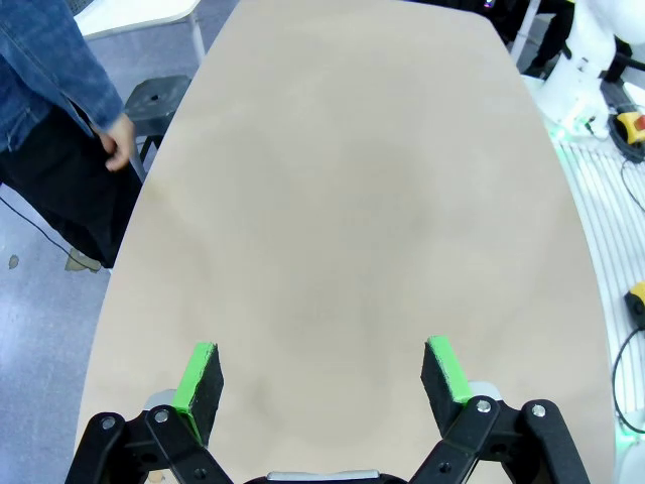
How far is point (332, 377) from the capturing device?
33.2 centimetres

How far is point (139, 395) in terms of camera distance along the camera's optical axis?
318 millimetres

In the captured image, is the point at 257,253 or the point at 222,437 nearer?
the point at 222,437

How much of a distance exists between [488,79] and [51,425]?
1.751 metres

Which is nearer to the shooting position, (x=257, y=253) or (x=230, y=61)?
(x=257, y=253)

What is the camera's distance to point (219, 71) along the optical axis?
1.844 feet

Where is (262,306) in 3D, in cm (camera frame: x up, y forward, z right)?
(-5.8, 36.6, -6.0)

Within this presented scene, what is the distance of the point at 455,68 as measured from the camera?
1.886 ft

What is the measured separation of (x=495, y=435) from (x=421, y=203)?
14.45 inches

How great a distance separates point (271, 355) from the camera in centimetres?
34.2

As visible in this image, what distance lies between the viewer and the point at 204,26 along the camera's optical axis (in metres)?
2.229

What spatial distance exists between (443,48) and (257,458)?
2.360 feet

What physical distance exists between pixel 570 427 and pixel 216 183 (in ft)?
1.670

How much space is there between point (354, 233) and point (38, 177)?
1.994ft

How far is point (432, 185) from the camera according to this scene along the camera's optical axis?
44.2cm

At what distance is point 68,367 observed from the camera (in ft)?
3.768

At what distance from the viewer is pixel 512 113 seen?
52.2cm

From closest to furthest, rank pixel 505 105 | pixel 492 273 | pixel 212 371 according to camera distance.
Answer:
pixel 212 371 → pixel 492 273 → pixel 505 105

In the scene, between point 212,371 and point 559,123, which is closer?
point 212,371

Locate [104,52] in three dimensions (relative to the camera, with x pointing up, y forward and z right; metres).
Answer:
(1.523, 2.198, -1.690)

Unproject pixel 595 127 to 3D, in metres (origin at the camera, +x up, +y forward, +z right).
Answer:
(0.288, 0.662, 0.650)

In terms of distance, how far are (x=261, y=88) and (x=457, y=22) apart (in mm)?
491

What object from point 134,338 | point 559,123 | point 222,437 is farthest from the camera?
point 559,123
